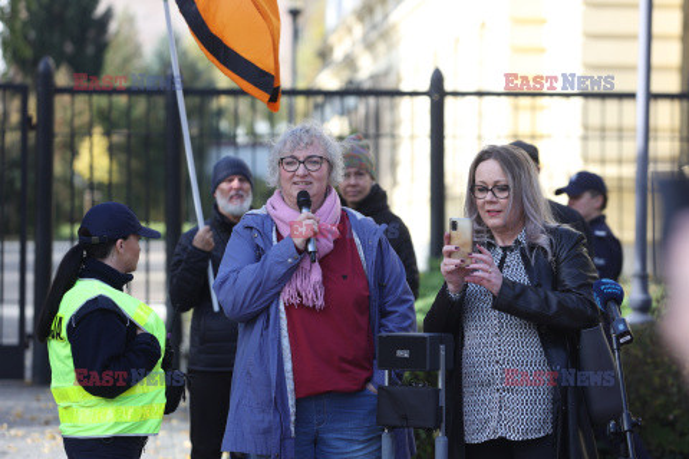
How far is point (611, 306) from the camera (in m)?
8.215
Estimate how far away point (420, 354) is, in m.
6.451
